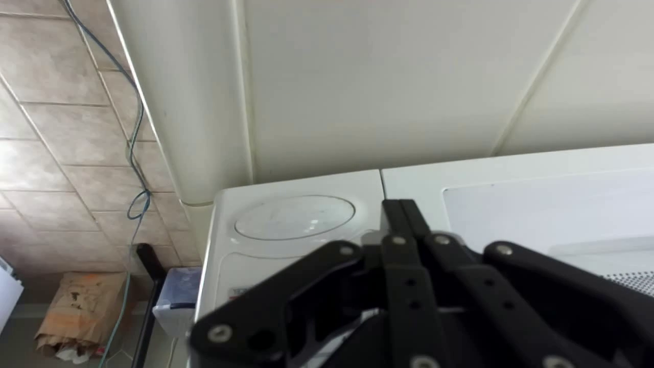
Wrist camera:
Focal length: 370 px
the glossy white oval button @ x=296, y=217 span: 6.4 cm
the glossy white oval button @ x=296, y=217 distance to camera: 19.7 cm
